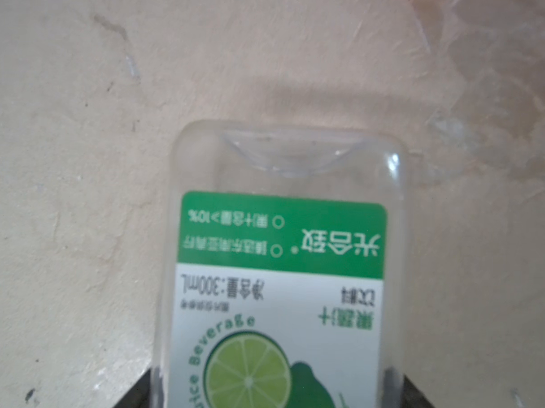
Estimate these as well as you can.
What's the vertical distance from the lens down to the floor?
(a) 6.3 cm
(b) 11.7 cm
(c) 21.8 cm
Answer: (b)
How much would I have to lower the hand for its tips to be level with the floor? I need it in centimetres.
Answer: 2.2 cm.
